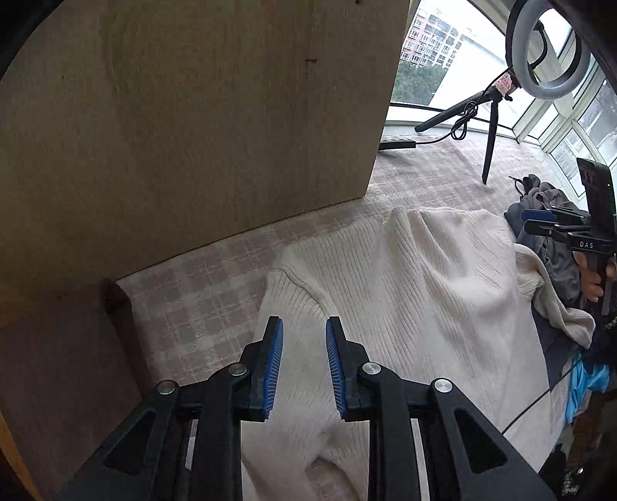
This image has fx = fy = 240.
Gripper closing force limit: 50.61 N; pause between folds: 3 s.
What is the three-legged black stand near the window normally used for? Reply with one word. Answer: Support
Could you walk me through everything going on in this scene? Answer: A cream knitted garment lies on a pale checked surface, with a black gripper with blue-tipped fingers reaching over it. A large wooden panel fills the upper left, and a small black tripod stands near a window at the top right. At the right edge, a hand holds a second black device beside some dark fabric.
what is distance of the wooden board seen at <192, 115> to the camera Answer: About 11.7 cm
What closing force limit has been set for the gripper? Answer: The gripper's closing force limit is 50.61 N.
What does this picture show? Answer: It shows a black gripper with blue tips above a cream knitted garment spread on a checked surface near a window.
